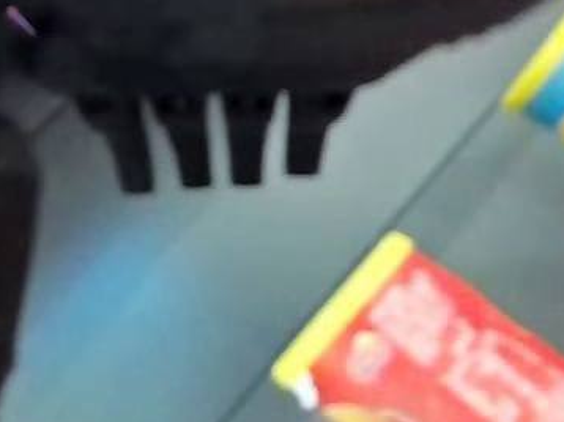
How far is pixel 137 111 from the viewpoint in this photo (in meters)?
0.098

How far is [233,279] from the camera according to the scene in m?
0.363

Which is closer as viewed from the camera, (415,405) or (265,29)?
(265,29)

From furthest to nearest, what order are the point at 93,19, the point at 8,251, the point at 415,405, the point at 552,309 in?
the point at 552,309
the point at 415,405
the point at 8,251
the point at 93,19

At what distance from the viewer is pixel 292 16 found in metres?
0.056

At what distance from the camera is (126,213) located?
1.278ft

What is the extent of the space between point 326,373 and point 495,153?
0.831 feet

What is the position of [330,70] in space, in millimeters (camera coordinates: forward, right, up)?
(69, 7, 21)

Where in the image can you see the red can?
(497, 416)

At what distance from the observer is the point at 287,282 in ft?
1.172

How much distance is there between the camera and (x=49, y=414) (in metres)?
0.348

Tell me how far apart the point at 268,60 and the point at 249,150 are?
2.11 inches

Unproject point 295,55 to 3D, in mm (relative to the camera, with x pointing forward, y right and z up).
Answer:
(64, 2, 21)

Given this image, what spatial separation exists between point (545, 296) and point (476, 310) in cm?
17.9

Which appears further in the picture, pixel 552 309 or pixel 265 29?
pixel 552 309

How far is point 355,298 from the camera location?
190mm

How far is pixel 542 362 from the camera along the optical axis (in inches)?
7.07

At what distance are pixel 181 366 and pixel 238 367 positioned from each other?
42 mm
